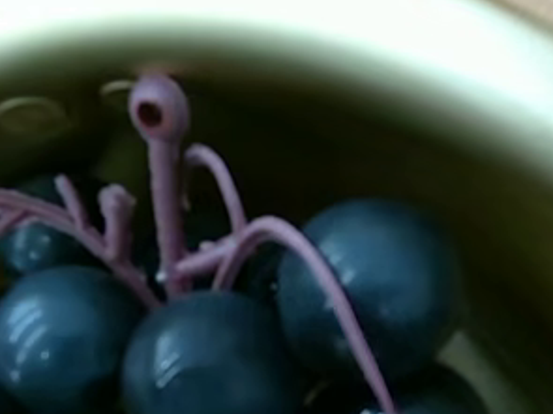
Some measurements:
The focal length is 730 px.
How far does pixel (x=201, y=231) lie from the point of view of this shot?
0.097 metres
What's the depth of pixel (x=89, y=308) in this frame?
0.087 metres
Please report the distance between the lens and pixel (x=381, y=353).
0.078 metres
